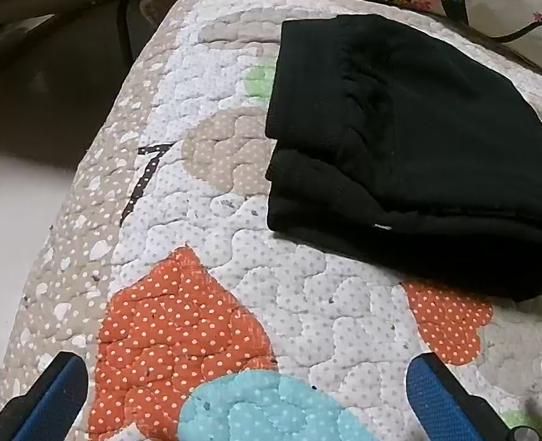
In this image, which is closer: the spot at column 153, row 97 or the spot at column 236, row 174? Reply in plain English.

In the comparison between the spot at column 153, row 97 and the spot at column 236, row 174, the closer to the camera is the spot at column 236, row 174.

When you look at this picture and think about how far things are from the camera, which would you say is nearer, the spot at column 226, row 120 or the spot at column 219, row 192? Reply in plain English.

Looking at the spot at column 226, row 120 and the spot at column 219, row 192, the camera sits closer to the spot at column 219, row 192.

Would you say the spot at column 155, row 241 is behind the spot at column 71, row 40, depth-wise, from the camera's view?

no

Give me the range from the camera to the spot at column 363, row 295. Round it. Reply in plain English.

As far as I can tell, the spot at column 363, row 295 is 0.18 meters from the camera.

what's the real distance the spot at column 236, row 174 to the spot at column 155, row 241
Round it. Reply in plain English.

The segment joining the spot at column 236, row 174 and the spot at column 155, row 241 has a length of 0.06 meters.

How much distance lies between the spot at column 153, row 97 and the spot at column 219, row 192, point to point? Round it. Reply in plain English.

Measured in 3D, the distance from the spot at column 153, row 97 to the spot at column 219, row 192 is 0.12 meters.

